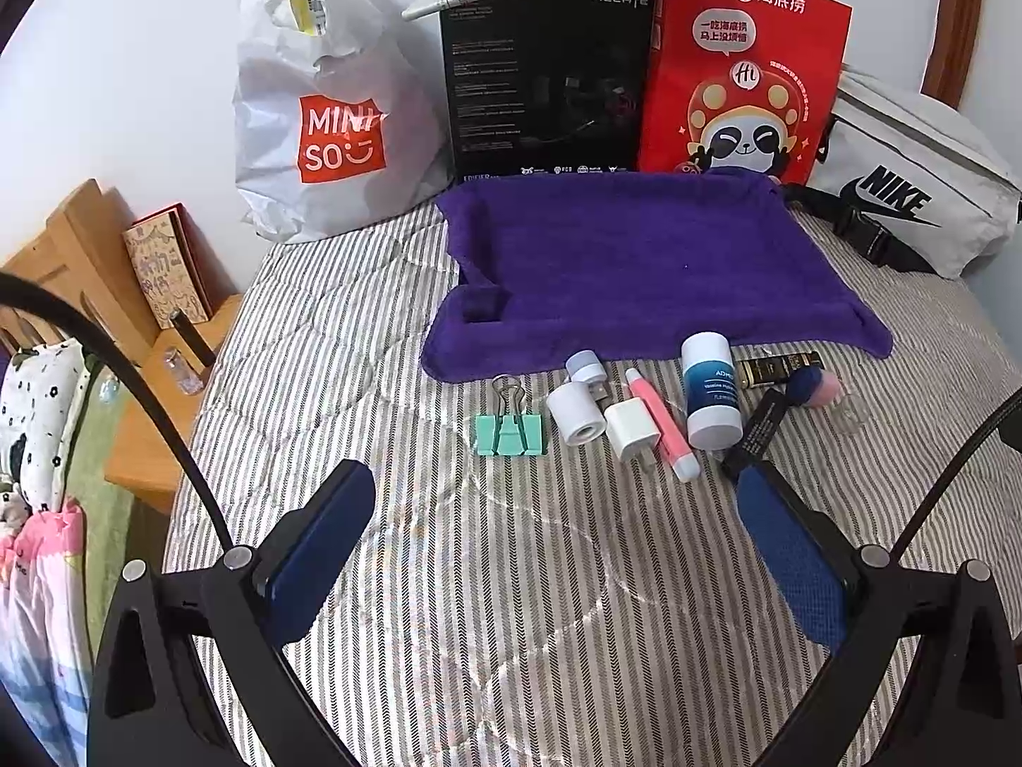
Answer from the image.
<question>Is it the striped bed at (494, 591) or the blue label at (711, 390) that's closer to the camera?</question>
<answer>striped bed</answer>
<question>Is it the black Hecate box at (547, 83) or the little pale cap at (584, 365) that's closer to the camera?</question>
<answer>little pale cap</answer>
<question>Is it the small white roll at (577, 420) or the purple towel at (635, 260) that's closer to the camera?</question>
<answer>small white roll</answer>
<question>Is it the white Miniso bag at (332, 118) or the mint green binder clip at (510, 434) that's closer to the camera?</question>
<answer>mint green binder clip</answer>
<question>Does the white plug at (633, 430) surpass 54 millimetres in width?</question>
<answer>no</answer>
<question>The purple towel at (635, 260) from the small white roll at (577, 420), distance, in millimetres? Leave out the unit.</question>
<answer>185</answer>
